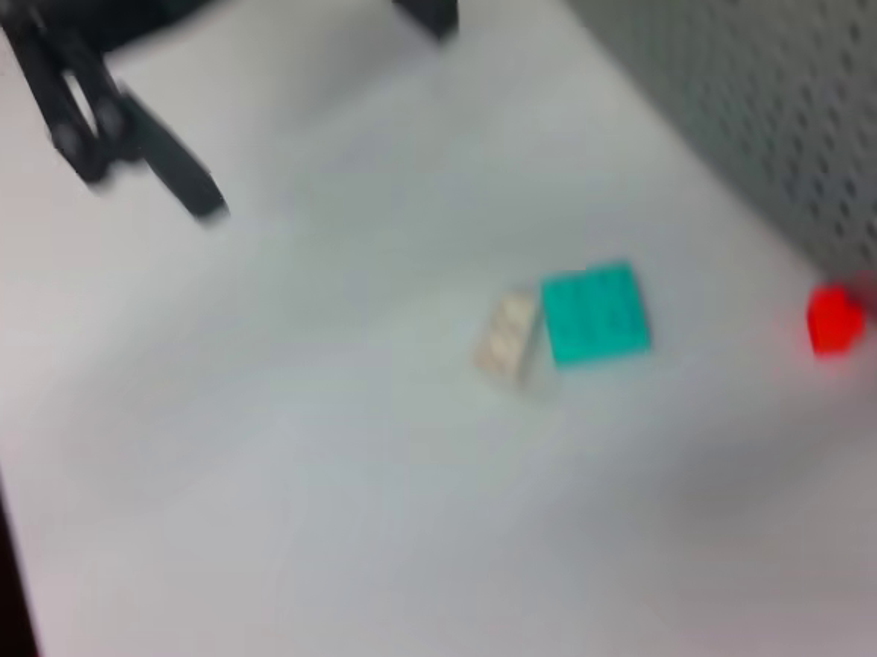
A pointer held at the small red plastic block seen at (835, 319) should indicate the teal studded plastic brick seen at (595, 308). Which way in the image does it aim horizontally, right or left? left
To check whether a tray fits between them, you run a ruler from the small red plastic block seen at (835, 319) toward the teal studded plastic brick seen at (595, 308). Which way in the picture does it point, right or left? left
